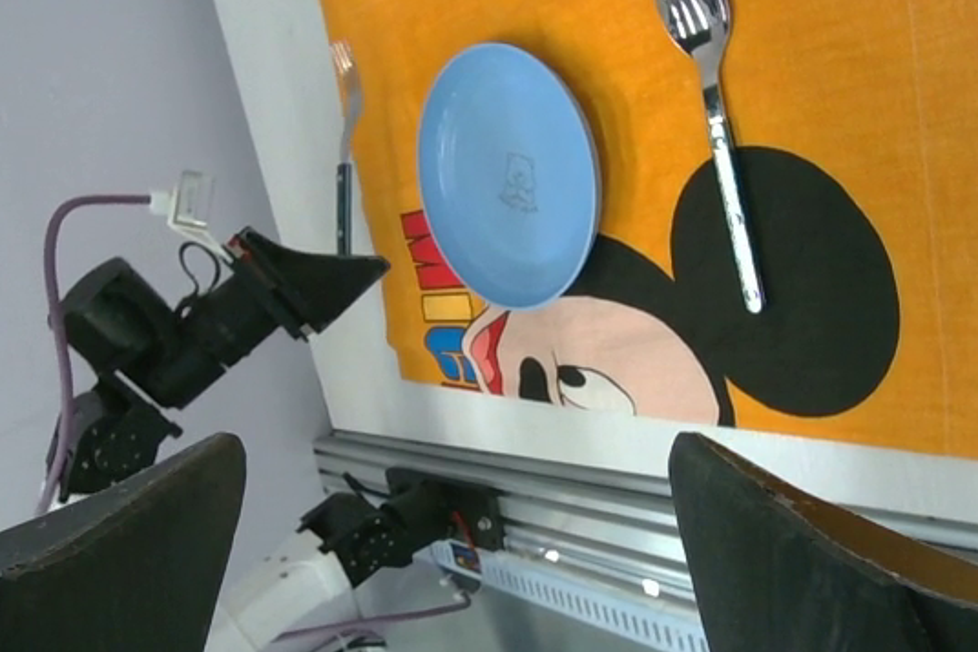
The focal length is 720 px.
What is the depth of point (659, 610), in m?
0.575
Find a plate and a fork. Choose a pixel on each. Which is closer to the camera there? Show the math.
Plate: at (508, 172), depth ≈ 56.1 cm
Fork: at (342, 53), depth ≈ 69.3 cm
Compare the depths: 56.1 < 69.3
Closer to the camera: plate
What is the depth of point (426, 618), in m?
0.903
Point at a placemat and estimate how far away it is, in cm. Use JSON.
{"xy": [885, 75], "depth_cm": 34.6}
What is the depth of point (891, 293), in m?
0.373
